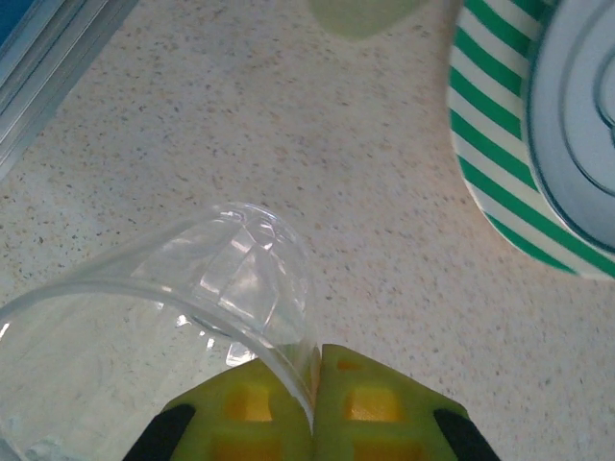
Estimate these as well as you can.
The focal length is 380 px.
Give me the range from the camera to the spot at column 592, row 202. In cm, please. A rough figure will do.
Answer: Estimated at 23 cm.
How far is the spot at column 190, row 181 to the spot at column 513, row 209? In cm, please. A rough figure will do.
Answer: They're about 21 cm apart.
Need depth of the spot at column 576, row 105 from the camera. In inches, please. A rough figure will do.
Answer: The camera is 9 in from the spot at column 576, row 105.
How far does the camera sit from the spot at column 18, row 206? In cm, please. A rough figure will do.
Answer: The spot at column 18, row 206 sits about 25 cm away.
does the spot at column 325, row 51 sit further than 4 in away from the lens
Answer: yes
